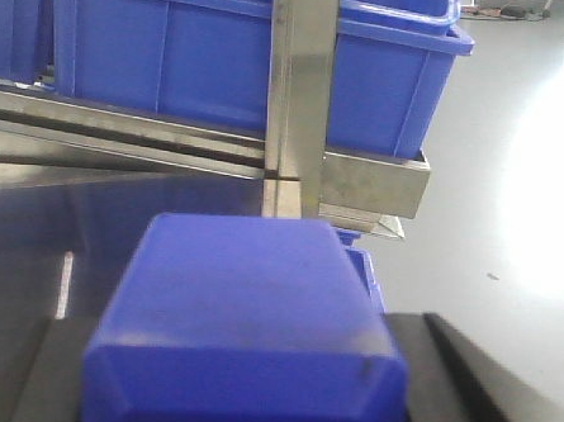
Q: Of the point at column 25, row 77 and the point at column 175, row 345, which has the smaller depth?
A: The point at column 175, row 345.
Q: Guess how far the point at column 531, row 284 is from the lens. In inches, please. Roughly is fine.
A: 71 inches.
Q: Estimate how far from the lens the point at column 58, row 323 is. In inches, please. Roughly is fine.
A: 4 inches.
Q: Is the point at column 377, row 388 out past 1 inch from the camera?
A: Yes.
Q: Distance of the point at column 91, row 126 from the lens, in inches? Roughly is fine.
A: 28 inches.
Q: If I drew a straight line from the point at column 175, row 345 to the point at column 531, row 284, how long would it be, in inches? Roughly is fine.
A: 73 inches.
Q: How far is the point at column 377, row 388 to the point at column 477, row 131, in inches? Roughly is fine.
A: 109 inches.
